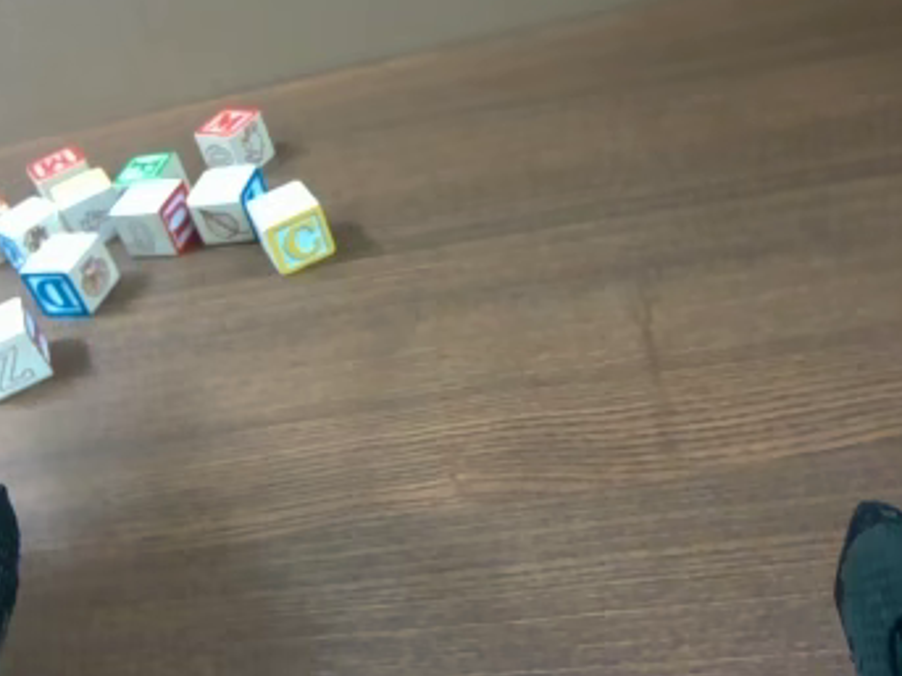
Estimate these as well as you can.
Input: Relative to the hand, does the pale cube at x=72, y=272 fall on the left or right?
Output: left
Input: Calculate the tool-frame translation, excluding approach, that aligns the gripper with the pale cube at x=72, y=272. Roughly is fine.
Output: left: 17 centimetres / down: 12 centimetres
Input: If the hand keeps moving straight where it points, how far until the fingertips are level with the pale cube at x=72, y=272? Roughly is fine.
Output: 29 centimetres
